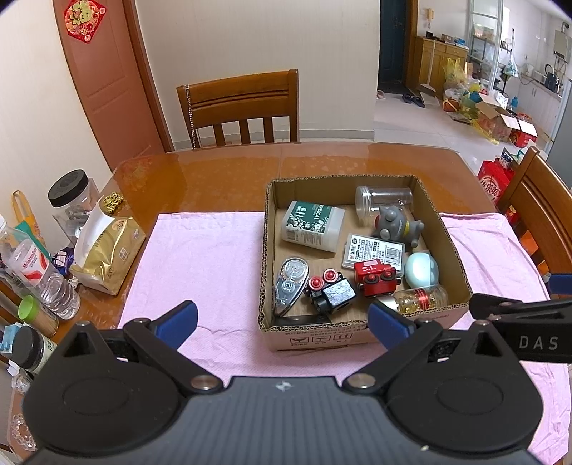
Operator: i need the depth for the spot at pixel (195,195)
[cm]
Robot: 52
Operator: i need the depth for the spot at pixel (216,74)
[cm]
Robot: 172
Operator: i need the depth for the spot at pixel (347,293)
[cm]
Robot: 31
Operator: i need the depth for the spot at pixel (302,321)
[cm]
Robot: 31
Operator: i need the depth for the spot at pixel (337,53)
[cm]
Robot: 157
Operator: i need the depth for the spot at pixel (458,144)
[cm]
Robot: 206
